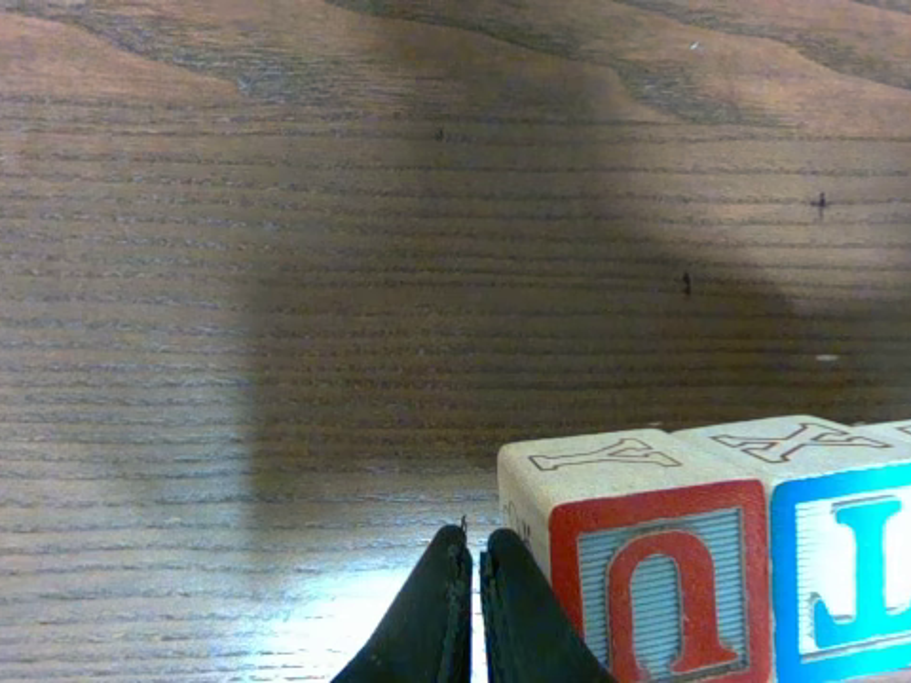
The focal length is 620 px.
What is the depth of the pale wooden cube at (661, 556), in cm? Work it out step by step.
Actual size ≈ 3.0 cm
Edges: (537, 562), (765, 552)
Size in the image = √((765 - 537)² + (562 - 552)²) = 228 px
Depth = focal length × actual size / size in the image = 620 × 3.0 / 228 = 8.2 cm
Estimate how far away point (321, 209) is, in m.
0.124
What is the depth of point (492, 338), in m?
0.129
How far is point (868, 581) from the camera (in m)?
0.082
